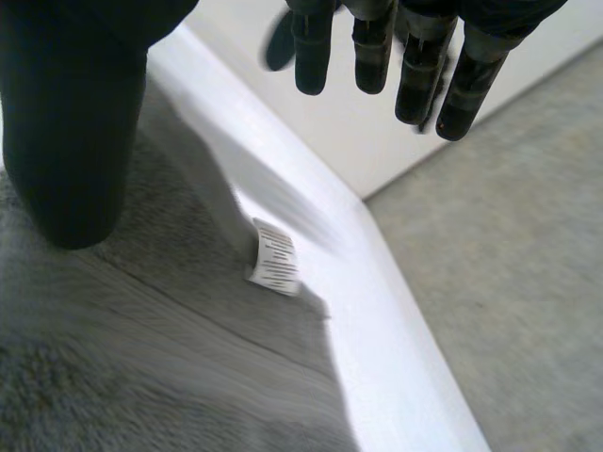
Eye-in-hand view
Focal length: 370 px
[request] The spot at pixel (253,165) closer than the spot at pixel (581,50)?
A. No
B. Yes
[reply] B. Yes
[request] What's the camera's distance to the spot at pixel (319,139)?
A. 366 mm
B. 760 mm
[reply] B. 760 mm
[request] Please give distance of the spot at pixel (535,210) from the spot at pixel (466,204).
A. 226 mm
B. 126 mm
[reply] B. 126 mm
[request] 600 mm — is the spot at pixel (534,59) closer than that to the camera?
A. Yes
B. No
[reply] B. No
